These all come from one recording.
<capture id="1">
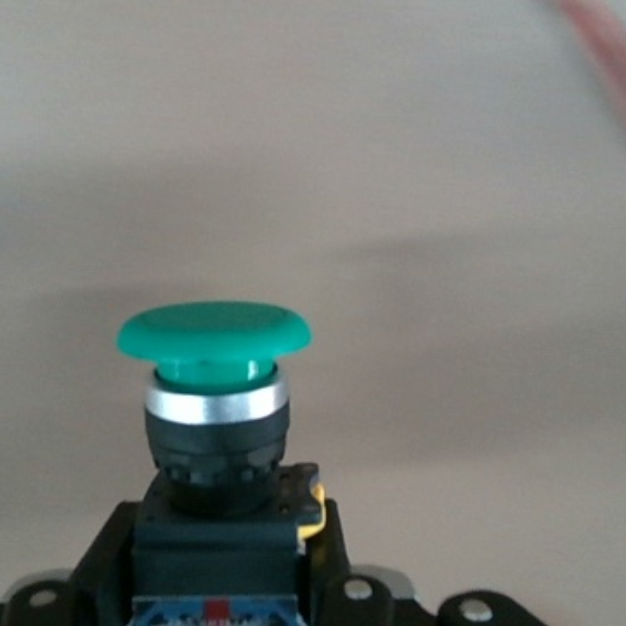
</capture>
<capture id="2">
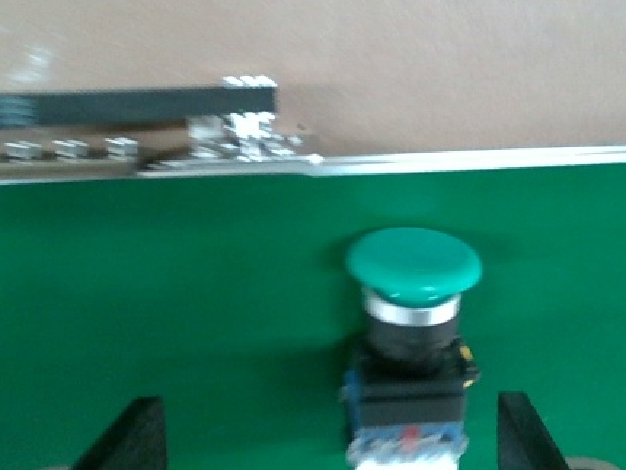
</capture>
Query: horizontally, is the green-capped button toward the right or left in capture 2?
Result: right
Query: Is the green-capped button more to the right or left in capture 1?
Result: left
